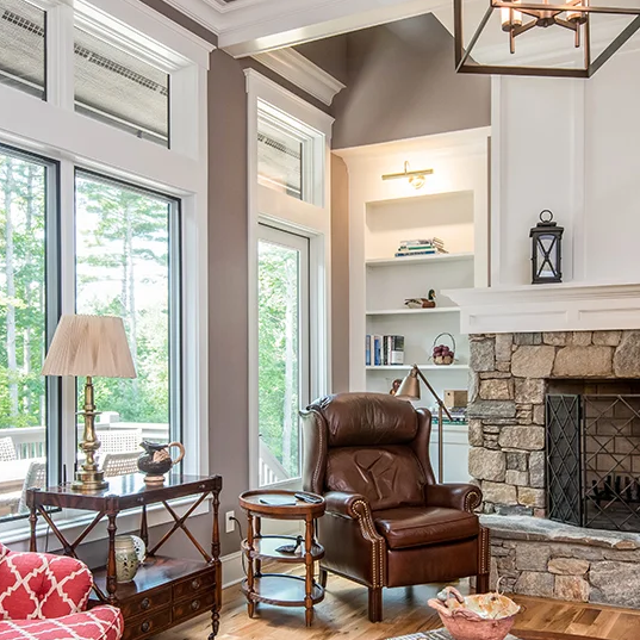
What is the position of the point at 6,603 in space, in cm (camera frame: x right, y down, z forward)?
(-100, 91, 271)

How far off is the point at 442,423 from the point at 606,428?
1.24 m

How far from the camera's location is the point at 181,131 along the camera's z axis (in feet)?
14.7

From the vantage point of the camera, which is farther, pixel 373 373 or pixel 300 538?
pixel 373 373

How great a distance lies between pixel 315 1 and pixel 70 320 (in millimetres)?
2165

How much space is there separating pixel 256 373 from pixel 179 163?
1.37 meters

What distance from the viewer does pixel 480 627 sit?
89.9 inches

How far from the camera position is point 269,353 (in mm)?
5484

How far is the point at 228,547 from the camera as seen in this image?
4.73m

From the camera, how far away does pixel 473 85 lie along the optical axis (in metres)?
5.37

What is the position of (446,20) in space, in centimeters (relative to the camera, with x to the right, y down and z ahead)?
(72, -171, 455)

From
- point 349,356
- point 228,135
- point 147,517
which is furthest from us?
point 349,356

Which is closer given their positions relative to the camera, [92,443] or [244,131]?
[92,443]

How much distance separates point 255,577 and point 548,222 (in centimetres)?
251

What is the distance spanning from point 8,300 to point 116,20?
1473 millimetres

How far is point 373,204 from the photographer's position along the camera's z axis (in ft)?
20.4

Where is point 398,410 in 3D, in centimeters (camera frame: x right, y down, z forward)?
(45, 51, 467)

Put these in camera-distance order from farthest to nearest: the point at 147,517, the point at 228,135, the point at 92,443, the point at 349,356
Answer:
the point at 349,356
the point at 228,135
the point at 147,517
the point at 92,443

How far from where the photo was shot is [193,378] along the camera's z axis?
4.48 metres

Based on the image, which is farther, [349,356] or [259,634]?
[349,356]

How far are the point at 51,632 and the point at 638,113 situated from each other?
12.6ft

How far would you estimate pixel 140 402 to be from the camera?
4.26 metres

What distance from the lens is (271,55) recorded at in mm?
5073
